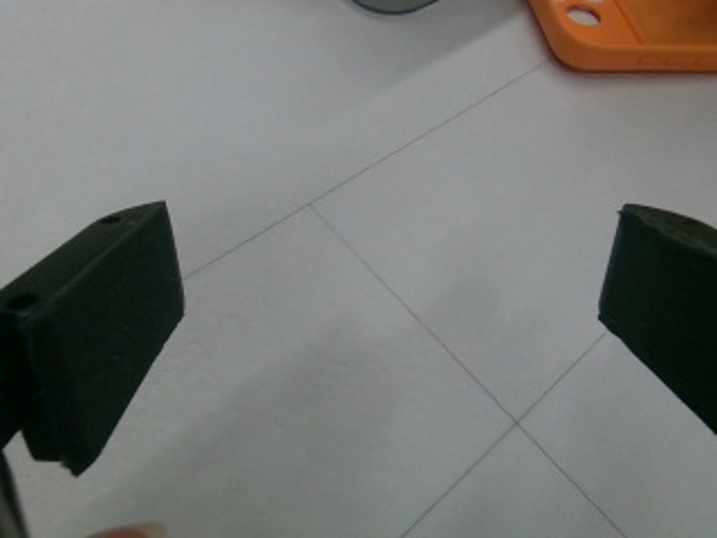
Q: Let me know how far beyond the point at (610,162) the case at (691,34) sits along the viewing direction. In cm, please. No need to be exact. Tell me briefly.
A: Just about 4cm.
Q: How far into the scene is the point at (231,476), counting from the camera? In cm, please. No need to be exact. Tell me briefly.
A: 12cm.
Q: Report the depth value at the point at (211,418). In cm, please. No need to be exact. Tell me briefly.
A: It's 13cm away.
Q: Tell me the depth offset from the point at (191,496) to the point at (572,23). In cm, please. No need to be exact. Tell me briefly.
A: The point at (572,23) is 10cm farther back.
Q: Tell me the distance between the point at (191,496) and the case at (691,34). In cm, please. No need to be exact. Tell me briefly.
A: About 27cm apart.
Q: Is the point at (59,45) in excess of 35cm from the lens?
A: No
Q: What depth would a depth sensor at the camera report for the point at (505,128)? In cm, please. No need to be exact. Tell me briefly.
A: About 19cm from the camera.
Q: How far is the point at (211,418) away from the point at (59,45)? In cm, please. No need to be exact. Tell me briefly.
A: Approximately 17cm.
